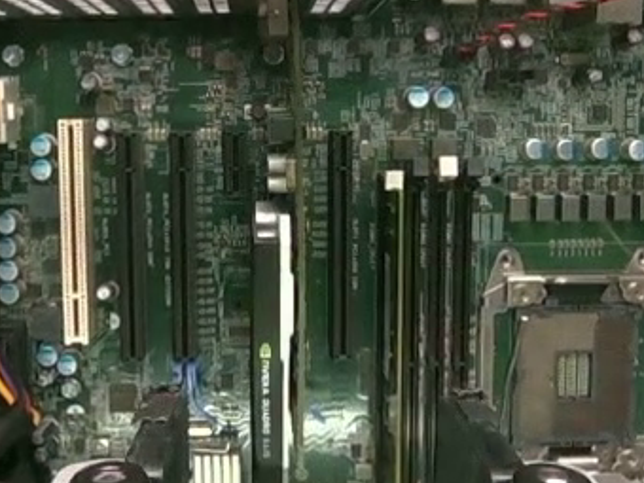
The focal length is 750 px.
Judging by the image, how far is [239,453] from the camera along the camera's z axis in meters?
0.306

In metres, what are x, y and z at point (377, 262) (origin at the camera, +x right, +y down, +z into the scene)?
(0.022, 0.008, 0.300)

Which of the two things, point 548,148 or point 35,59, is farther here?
point 548,148

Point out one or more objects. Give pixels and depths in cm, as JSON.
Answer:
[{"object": "gpu", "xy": [271, 347], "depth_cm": 22.8}, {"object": "CPU socket", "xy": [574, 364], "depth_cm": 31.4}]

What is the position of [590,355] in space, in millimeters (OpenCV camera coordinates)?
(108, 45, 313)

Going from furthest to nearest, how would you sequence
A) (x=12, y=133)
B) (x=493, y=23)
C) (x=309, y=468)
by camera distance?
(x=309, y=468), (x=493, y=23), (x=12, y=133)

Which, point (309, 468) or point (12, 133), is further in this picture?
point (309, 468)

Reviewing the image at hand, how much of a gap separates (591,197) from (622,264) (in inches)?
1.31

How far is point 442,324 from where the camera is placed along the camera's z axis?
0.305m

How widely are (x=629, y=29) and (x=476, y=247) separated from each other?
0.102 m

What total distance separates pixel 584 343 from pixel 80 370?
0.202 metres

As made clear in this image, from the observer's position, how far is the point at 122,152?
276mm

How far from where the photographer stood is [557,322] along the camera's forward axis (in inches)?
12.18

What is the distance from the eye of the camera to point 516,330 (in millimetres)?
308

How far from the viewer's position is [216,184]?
0.952 ft

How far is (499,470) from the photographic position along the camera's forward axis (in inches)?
4.39

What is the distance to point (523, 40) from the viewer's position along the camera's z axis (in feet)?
0.922

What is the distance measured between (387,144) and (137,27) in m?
0.107
